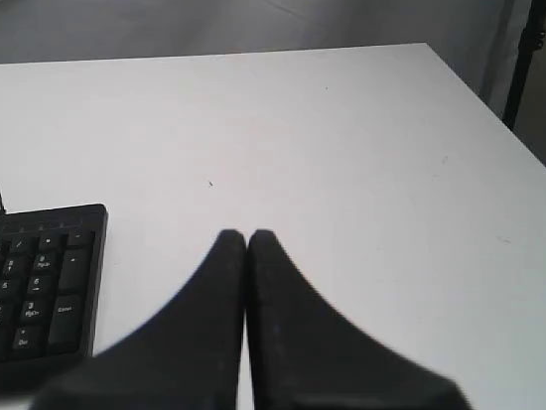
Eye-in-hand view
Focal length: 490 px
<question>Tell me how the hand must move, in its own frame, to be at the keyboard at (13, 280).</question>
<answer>left 13.7 centimeters, then down 10.3 centimeters, then forward 15.4 centimeters</answer>
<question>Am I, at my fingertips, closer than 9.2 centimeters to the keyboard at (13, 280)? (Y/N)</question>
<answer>N</answer>
